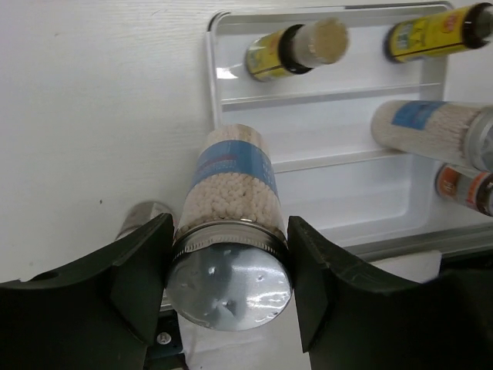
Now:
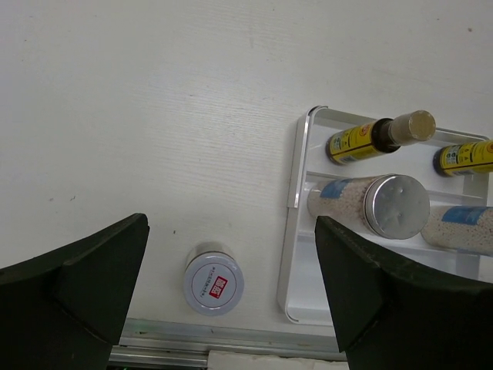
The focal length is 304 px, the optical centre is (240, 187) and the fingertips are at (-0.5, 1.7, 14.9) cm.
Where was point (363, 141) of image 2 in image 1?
[273, 61]
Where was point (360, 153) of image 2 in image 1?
[276, 74]
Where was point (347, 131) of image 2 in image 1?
[260, 43]
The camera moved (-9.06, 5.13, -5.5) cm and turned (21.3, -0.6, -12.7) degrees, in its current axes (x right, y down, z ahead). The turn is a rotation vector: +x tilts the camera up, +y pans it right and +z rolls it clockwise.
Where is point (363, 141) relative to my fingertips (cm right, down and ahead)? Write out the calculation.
In image 1: (273, 61)
Lens distortion: small
Without the rotation = (273, 61) rotated by (-21.3, 0.6, 12.7) degrees = (287, 189)
Shift in x = 287 - 363 = -76 px
Pixels from centre = 287 - 240 = 47 px
Depth = (focal length × move right - pixels from centre × move ahead) / shift = (304 × (-9.06) - 47 × (-5.5)) / (-76) = (-2754.24 - (-258.5)) / (-76) = -2495.74 / (-76) = 32.8 cm
Right of the camera = (x - centre x) × depth / focal length = (363 - 240) × 32.8 / 304 = 13.3 cm
Down from the camera = (y - centre y) × depth / focal length = (141 - 187) × 32.8 / 304 = -5.0 cm
Offset = (right, down, depth) - fingertips = (13.3, -5.0, 32.8) - (-0.5, 1.7, 14.9) = (13.8, -6.7, 17.9) cm
Between the fingers? no
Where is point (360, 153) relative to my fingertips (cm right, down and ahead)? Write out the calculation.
In image 1: (276, 74)
Lens distortion: small
Without the rotation = (276, 74) rotated by (-21.3, 0.6, 12.7) degrees = (288, 201)
Shift in x = 288 - 360 = -72 px
Pixels from centre = 288 - 240 = 48 px
Depth = (focal length × move right - pixels from centre × move ahead) / shift = (304 × (-9.06) - 48 × (-5.5)) / (-72) = (-2754.24 - (-264)) / (-72) = -2490.24 / (-72) = 34.6 cm
Right of the camera = (x - centre x) × depth / focal length = (360 - 240) × 34.6 / 304 = 13.7 cm
Down from the camera = (y - centre y) × depth / focal length = (153 - 187) × 34.6 / 304 = -3.9 cm
Offset = (right, down, depth) - fingertips = (13.7, -3.9, 34.6) - (-0.5, 1.7, 14.9) = (14.2, -5.6, 19.7) cm
Between the fingers? no
